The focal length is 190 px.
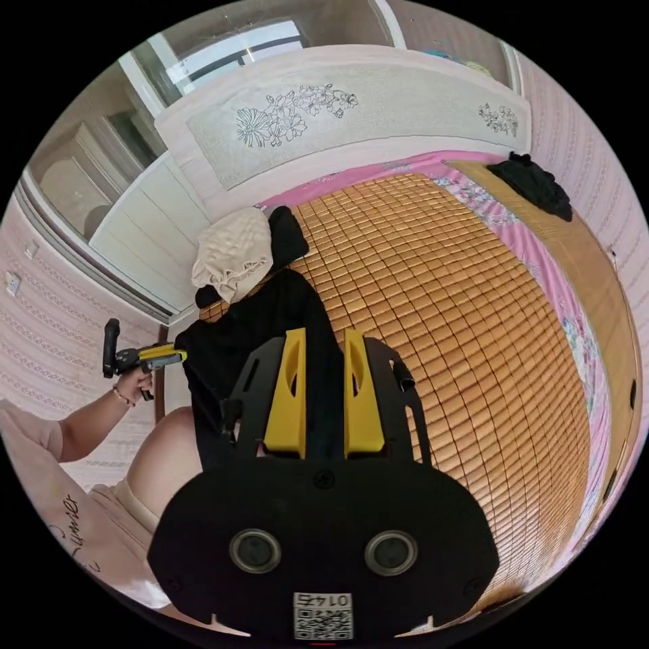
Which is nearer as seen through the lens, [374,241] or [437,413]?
[437,413]

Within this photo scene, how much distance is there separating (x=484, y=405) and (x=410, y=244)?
0.430 metres

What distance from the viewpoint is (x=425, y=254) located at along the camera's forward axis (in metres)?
0.434

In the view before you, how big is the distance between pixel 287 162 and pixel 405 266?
25.84 inches

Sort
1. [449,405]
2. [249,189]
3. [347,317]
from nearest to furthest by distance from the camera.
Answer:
[449,405] → [347,317] → [249,189]

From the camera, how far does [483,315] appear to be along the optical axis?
1.117 ft

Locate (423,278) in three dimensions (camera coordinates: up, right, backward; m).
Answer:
(0.125, 0.234, -0.409)

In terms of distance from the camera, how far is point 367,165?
25.47 inches

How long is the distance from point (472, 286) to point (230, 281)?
61.6 cm

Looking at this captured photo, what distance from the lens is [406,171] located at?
602mm

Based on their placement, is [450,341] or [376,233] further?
[376,233]

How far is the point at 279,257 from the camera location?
1.601 feet

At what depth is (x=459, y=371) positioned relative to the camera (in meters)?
0.317

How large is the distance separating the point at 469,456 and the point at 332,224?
699 mm

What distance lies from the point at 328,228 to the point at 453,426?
0.614 metres

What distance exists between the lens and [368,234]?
0.500 meters

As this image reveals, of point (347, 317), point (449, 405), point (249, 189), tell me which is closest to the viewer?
point (449, 405)

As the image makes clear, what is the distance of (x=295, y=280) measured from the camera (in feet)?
1.484

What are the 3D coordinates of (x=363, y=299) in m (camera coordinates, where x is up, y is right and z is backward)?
(0.074, 0.087, -0.428)

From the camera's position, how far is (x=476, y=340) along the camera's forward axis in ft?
1.074

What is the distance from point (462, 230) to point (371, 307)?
15.87 inches

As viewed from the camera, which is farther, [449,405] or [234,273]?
[234,273]

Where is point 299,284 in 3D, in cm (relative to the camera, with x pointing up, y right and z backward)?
(11.3, -6.5, -44.7)
